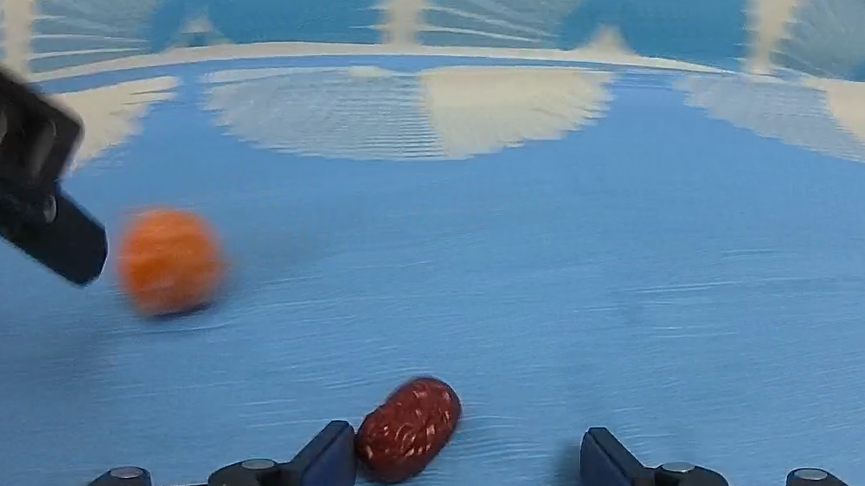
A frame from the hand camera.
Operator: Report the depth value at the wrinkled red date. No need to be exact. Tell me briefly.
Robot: Roughly 15 centimetres.
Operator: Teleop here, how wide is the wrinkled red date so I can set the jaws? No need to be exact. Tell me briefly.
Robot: My estimate is 2 centimetres.
